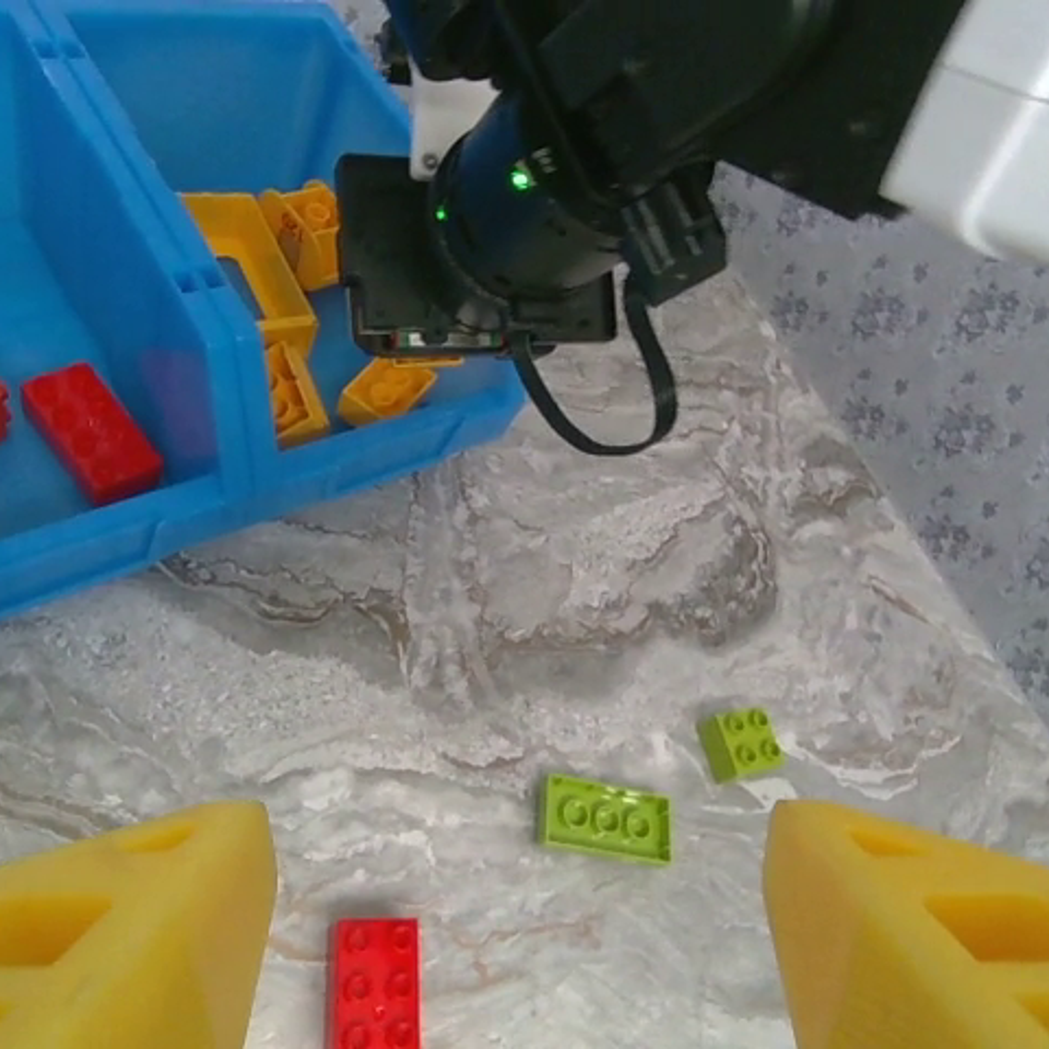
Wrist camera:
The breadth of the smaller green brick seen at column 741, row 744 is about 3.6cm.
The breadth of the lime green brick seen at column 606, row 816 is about 3.2cm.
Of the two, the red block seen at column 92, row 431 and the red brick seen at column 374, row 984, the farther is the red block.
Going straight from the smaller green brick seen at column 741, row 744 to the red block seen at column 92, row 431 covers 34.2cm.
